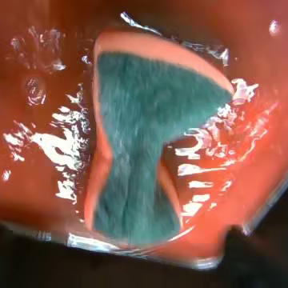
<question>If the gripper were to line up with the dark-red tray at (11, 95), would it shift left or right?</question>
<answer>left</answer>
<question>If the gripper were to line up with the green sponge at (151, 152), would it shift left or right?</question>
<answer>right</answer>
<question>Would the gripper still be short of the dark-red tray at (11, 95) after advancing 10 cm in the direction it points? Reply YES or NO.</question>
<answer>NO</answer>
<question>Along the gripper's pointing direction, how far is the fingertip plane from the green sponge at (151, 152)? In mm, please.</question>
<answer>23 mm</answer>
